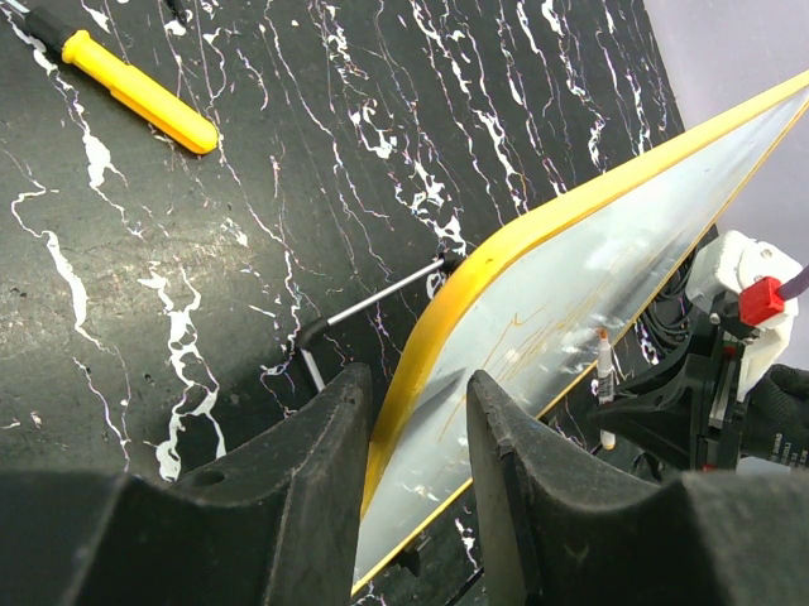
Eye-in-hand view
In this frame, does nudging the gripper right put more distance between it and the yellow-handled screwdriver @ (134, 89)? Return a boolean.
true
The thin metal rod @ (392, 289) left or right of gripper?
left
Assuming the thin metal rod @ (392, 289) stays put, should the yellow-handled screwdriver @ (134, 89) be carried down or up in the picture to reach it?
down
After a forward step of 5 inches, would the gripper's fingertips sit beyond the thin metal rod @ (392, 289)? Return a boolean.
false
